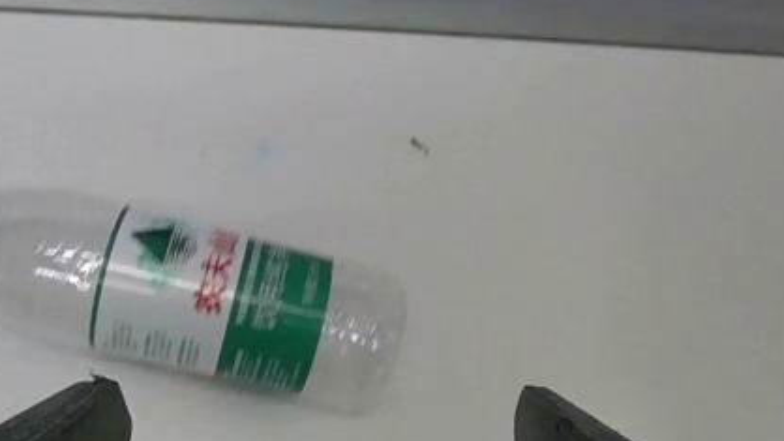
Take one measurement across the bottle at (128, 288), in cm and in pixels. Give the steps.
Actual size ≈ 5.8 cm
Edge pixels: (113, 353), (146, 211)
Apparent size = √((146 - 113)² + (353 - 211)²) = 146 px
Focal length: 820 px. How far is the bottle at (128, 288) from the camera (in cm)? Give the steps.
Distance from the camera = focal length × actual size / apparent size = 820 × 5.8 / 146 = 32.6 cm
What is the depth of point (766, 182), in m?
0.484
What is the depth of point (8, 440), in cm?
11.0
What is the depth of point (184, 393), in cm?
37.3
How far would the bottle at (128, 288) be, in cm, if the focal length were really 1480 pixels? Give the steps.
Distance from the camera = focal length × actual size / apparent size = 1480 × 5.8 / 146 = 58.8 cm
